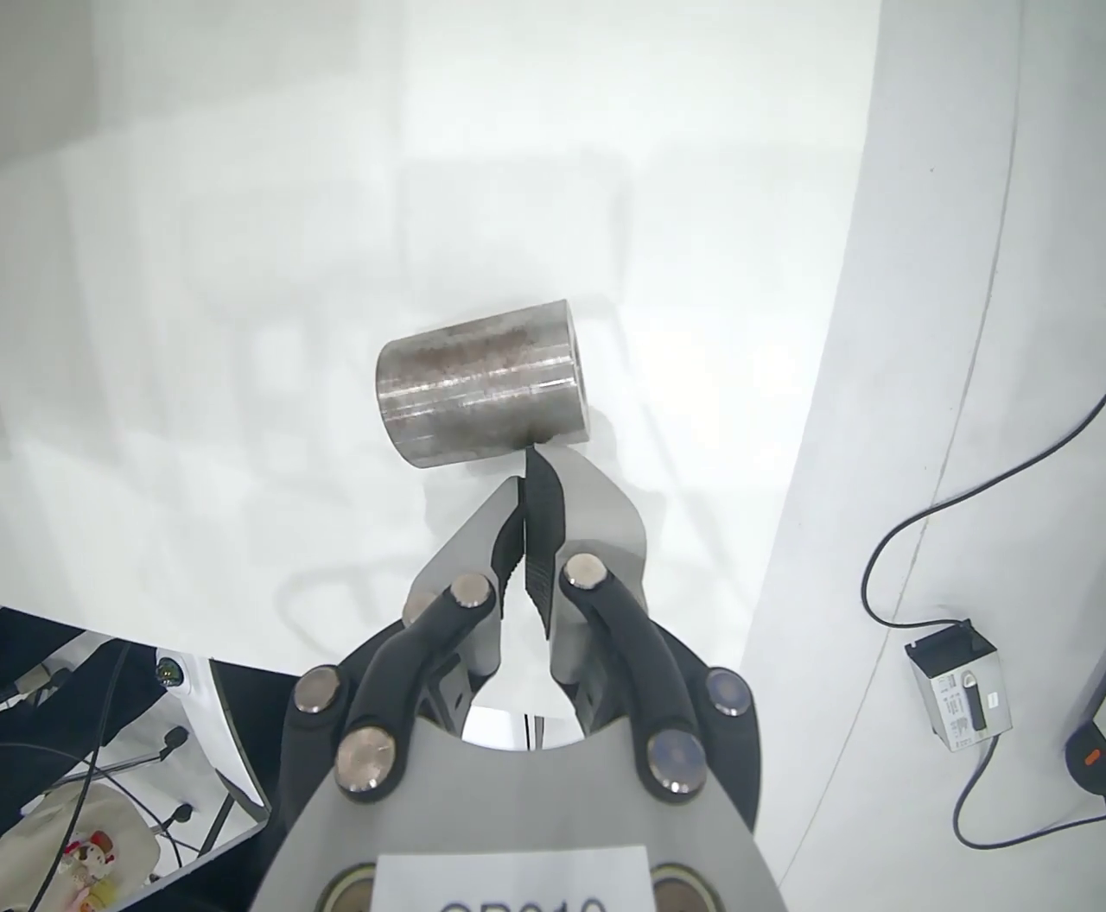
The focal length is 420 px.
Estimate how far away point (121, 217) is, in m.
0.137
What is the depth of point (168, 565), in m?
0.185
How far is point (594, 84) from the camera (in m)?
0.112
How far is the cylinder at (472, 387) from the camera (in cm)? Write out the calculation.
Actual size ≈ 6.0 cm
Endpoints: (378, 404), (580, 369)
Size in the image = √((580 − 378)² + (404 − 369)²) = 205 px
Distance = focal length × actual size / size in the image = 420 × 6.0 / 205 = 12.3 cm
